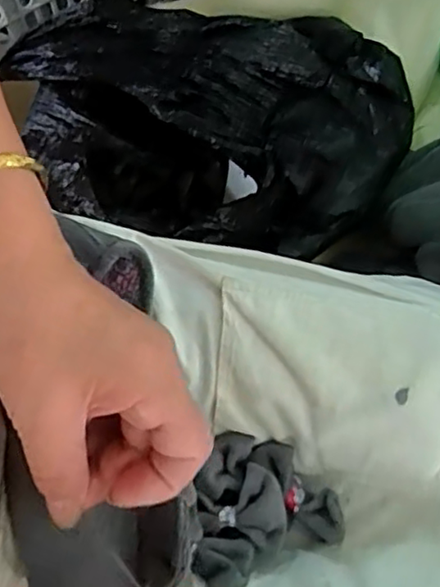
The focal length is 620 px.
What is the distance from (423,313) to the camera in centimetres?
41.4

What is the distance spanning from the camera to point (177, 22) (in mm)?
669

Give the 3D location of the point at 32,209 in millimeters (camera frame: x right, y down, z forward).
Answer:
(-86, -39, 284)

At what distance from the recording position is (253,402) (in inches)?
16.03

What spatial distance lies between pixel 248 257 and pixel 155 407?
0.18 meters

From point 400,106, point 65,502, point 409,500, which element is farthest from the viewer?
point 400,106

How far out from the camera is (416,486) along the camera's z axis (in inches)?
16.89

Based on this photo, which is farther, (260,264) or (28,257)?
(260,264)

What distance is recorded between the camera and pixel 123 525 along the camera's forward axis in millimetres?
338

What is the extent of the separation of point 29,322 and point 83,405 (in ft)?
0.13

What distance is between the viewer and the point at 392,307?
0.42m

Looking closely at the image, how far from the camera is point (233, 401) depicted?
1.345ft

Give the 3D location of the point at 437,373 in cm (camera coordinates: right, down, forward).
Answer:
(13.2, 4.5, 39.8)

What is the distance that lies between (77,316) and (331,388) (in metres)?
0.19

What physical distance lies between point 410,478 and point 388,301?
0.11 meters

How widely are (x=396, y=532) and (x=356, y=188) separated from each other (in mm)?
433

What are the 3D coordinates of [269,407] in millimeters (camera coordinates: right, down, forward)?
(30, 66, 406)

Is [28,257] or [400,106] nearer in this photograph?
[28,257]

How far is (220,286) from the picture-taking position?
411mm

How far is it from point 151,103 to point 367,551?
470 mm

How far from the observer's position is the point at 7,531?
32.9cm

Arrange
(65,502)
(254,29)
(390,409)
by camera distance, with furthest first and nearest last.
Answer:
(254,29), (390,409), (65,502)
